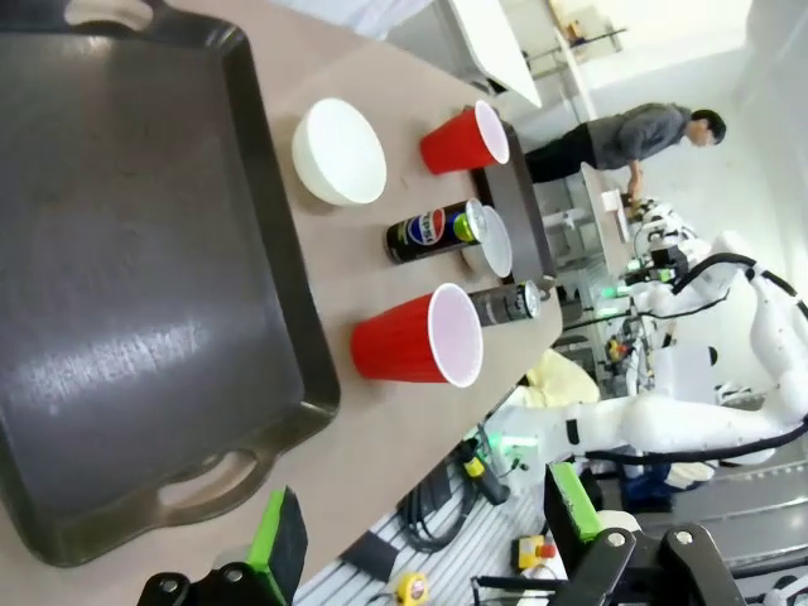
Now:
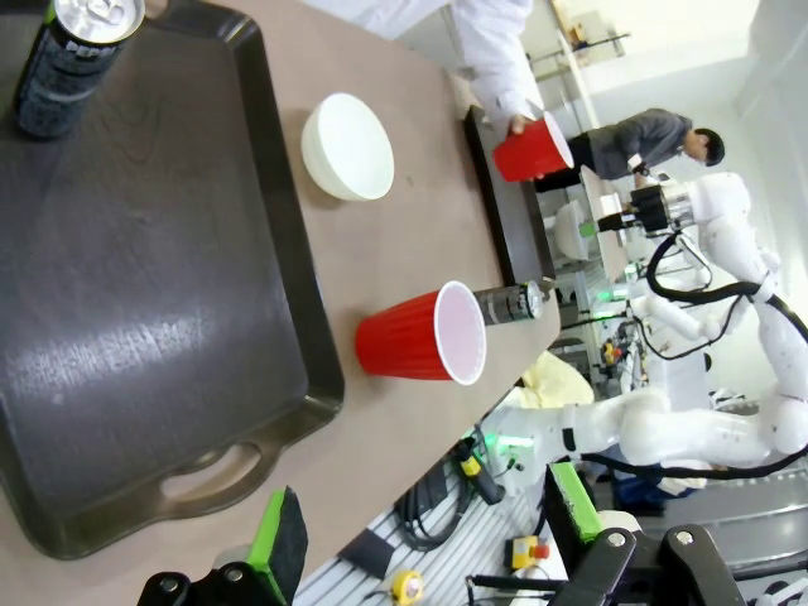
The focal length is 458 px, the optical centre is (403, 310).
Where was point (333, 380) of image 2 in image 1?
[329, 386]
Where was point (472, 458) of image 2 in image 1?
[476, 459]
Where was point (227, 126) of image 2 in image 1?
[217, 136]
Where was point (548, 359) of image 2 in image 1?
[552, 357]
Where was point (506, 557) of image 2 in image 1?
[513, 557]
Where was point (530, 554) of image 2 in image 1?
[537, 554]
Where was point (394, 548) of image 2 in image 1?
[398, 550]
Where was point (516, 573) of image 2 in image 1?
[524, 573]
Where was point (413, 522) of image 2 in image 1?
[417, 524]
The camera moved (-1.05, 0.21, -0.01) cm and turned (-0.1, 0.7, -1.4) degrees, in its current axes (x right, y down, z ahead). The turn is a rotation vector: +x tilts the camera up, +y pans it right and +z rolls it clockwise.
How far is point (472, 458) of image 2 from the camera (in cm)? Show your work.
In image 1: (476, 459)
Lens distortion: small
Corrected for the turn = (476, 459) rotated by (0.1, -0.7, 1.4) degrees = (467, 460)
Disparity in x = 467 - 472 = -5 px, too small to triangulate
Estimated depth: about 83.4 cm
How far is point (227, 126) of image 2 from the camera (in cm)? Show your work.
In image 1: (217, 136)
Lens distortion: too large to triangulate
Estimated depth: about 35.3 cm
